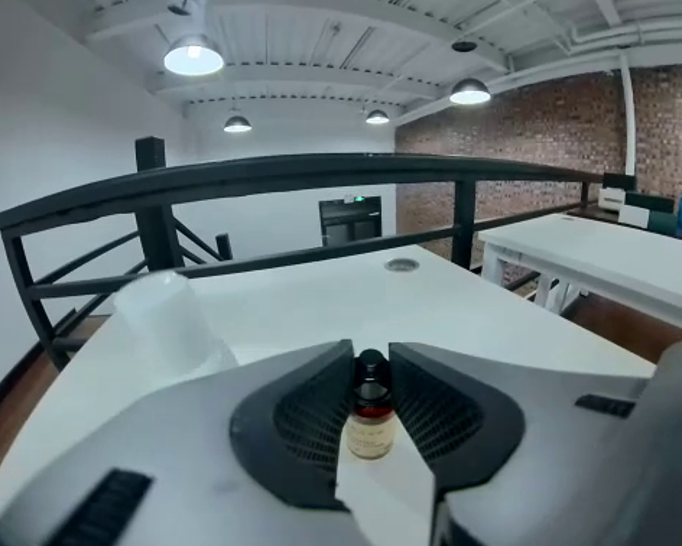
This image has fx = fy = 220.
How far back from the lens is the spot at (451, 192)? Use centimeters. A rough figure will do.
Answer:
423
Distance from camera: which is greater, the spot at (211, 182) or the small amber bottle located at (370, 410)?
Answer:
spot at (211, 182)
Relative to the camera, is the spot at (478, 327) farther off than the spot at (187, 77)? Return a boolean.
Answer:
False
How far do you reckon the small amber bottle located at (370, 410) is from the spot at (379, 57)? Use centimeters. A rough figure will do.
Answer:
437
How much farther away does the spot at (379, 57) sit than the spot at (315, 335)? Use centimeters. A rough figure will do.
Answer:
224
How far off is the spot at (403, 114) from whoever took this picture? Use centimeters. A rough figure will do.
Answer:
454
